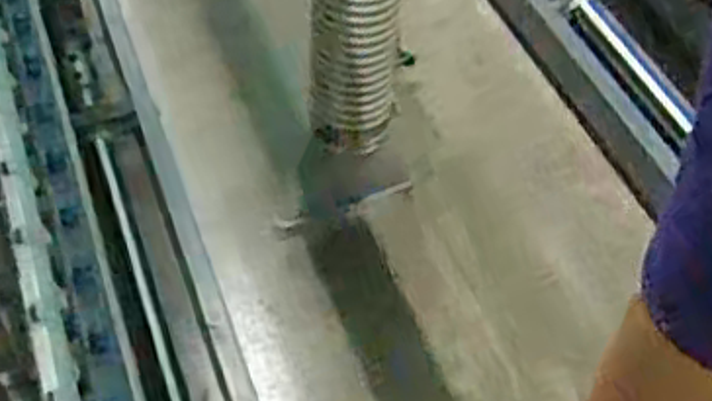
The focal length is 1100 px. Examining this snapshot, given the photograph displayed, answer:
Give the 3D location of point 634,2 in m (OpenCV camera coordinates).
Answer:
(0.453, -0.321, 1.785)

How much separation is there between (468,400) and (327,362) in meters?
0.206

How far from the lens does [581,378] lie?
1.519 m

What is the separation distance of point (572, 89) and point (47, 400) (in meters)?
1.364

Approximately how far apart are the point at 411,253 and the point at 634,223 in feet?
1.228

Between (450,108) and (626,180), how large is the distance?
34.8cm

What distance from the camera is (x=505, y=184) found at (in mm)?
1739

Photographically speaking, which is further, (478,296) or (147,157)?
(147,157)

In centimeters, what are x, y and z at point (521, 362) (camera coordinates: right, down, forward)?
(22.8, 22.4, 151.9)

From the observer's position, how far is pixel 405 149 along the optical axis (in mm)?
1940

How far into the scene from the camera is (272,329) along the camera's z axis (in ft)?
5.037

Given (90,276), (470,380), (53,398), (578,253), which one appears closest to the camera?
(53,398)

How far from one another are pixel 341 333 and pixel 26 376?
929 millimetres

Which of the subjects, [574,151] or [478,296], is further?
[574,151]

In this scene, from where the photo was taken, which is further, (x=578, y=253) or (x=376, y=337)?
(x=578, y=253)

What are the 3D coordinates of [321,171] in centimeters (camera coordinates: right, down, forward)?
(-5.0, -4.3, 160.6)

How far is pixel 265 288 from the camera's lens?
1.537 m

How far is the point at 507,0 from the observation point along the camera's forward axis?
1.891 meters

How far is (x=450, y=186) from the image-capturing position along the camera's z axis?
1.707 metres

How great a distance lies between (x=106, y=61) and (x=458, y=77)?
61.7 cm

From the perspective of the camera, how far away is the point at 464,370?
1500 millimetres

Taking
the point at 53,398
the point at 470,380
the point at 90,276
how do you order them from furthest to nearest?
the point at 470,380 → the point at 90,276 → the point at 53,398

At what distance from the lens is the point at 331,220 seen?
1.595 m
